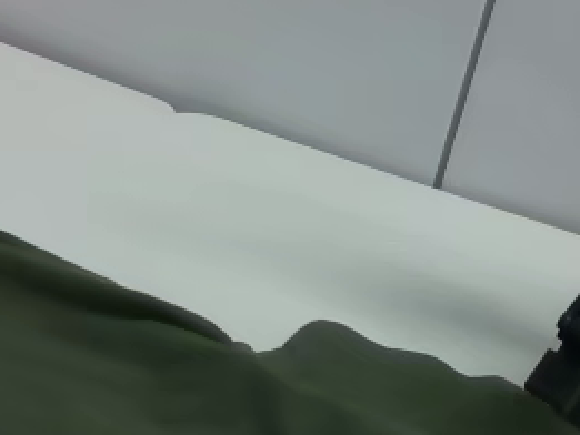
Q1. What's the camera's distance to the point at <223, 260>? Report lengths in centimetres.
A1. Approximately 70.6 centimetres.

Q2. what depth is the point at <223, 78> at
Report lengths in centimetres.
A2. Approximately 96.7 centimetres.

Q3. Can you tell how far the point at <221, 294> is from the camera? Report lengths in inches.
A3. Approximately 26.1 inches.

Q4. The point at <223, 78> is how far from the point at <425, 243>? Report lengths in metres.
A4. Approximately 0.232 metres.

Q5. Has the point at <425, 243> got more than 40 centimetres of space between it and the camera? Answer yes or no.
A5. Yes.

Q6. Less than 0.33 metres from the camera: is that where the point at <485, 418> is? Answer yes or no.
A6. No.

